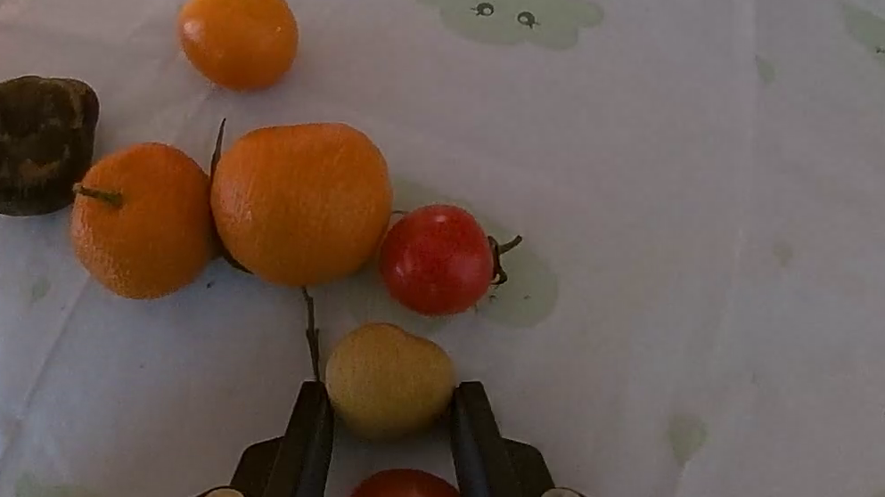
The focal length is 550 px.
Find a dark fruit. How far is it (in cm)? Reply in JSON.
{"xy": [26, 145], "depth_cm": 13.2}
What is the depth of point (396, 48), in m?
0.164
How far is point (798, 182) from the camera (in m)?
0.136
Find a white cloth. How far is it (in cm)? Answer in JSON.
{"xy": [668, 165], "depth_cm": 14.2}
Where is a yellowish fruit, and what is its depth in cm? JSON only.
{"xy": [390, 379], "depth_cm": 10.5}
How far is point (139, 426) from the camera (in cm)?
12.4
